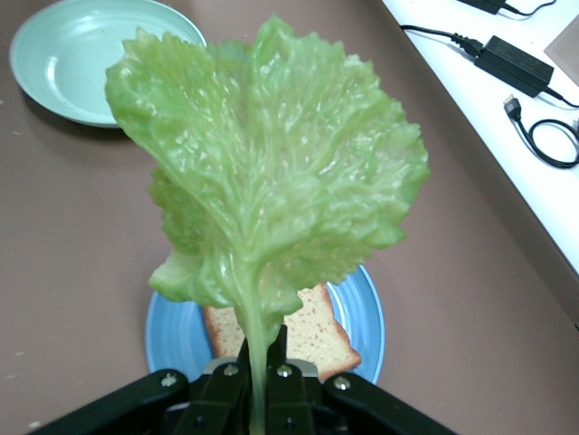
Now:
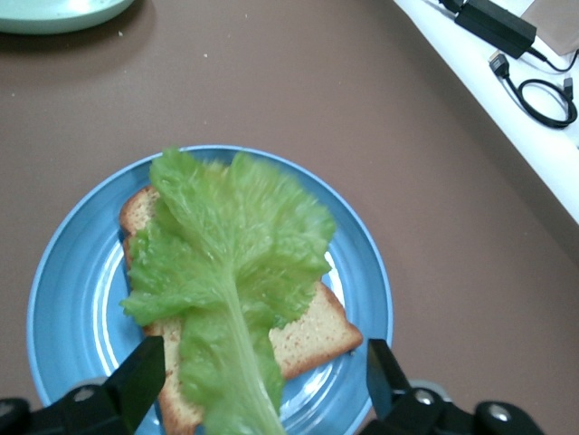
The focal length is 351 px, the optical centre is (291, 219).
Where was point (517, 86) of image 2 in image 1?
[527, 129]
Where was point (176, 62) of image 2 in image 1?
hidden
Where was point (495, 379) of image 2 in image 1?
[468, 393]
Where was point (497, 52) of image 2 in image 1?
[511, 95]
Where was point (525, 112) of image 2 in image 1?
[534, 154]
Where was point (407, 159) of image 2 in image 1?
[414, 208]
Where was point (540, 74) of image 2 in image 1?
[557, 112]
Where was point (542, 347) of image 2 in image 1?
[514, 370]
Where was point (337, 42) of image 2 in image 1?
hidden
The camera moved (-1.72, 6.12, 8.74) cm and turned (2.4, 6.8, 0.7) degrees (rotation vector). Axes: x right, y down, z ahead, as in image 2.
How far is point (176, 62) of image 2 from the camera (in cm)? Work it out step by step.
Same point in image 1: hidden, so can't triangulate
Estimated depth ≈ 30.9 cm
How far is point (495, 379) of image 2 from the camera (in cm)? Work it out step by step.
Same point in image 1: (468, 393)
Lens distortion: small
With the camera's turn undone = (468, 393) rotated by (-2.4, -6.8, -0.7) degrees = (424, 400)
Disparity in x = 424 − 495 = -71 px
Pixels from centre = 424 − 291 = 133 px
Depth = (focal length × move right − pixels from centre × move ahead) / disparity = (351 × (-1.72) − 133 × 8.74) / (-71) = (-603.72 − 1162.42) / (-71) = -1766.14 / (-71) = 24.9 cm
